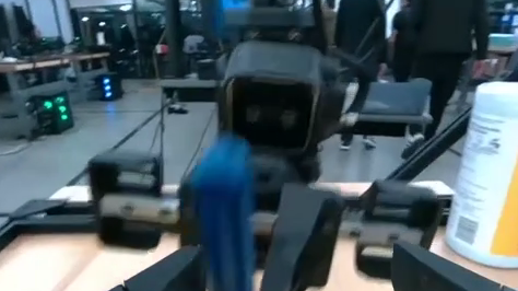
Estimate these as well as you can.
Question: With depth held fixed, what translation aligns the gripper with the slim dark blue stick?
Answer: 1.9 cm to the left, then 1.2 cm up

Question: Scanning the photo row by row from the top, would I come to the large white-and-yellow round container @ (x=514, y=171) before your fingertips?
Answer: yep

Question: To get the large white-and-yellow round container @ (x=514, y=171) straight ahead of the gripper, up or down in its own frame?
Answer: down

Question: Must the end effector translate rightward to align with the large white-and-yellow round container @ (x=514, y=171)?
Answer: yep

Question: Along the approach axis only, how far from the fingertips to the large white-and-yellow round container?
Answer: ~27.7 cm

